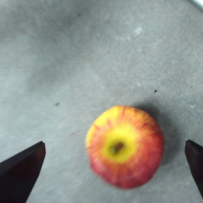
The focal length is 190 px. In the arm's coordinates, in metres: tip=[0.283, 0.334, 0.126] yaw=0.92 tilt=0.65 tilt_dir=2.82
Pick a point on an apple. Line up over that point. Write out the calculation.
Apple: pixel (124, 146)
Spot straight below the gripper: (125, 146)
Gap right in the picture ≈ -0.001 m
Gap up in the picture ≈ 0.000 m
Picture right, in the arm's axes = (cos(yaw), sin(yaw)) = (cos(0.92), sin(0.92)) = (0.606, 0.796)
Picture up, in the arm's axes = (-sin(yaw), cos(yaw)) = (-0.796, 0.606)
Move = gap right × picture right + gap up × picture up = -0.001 × (0.606, 0.796) + 0.000 × (-0.796, 0.606) = (-0.001, -0.001) m
Goal = tip + move = (0.283, 0.334) + (-0.001, -0.001) = (0.282, 0.333) m
Distance to move = √((-0.001)² + (-0.001)²) = 0.001 m
Lined up before moving (within 0.02 m)? 0.001 < 0.02, so yes
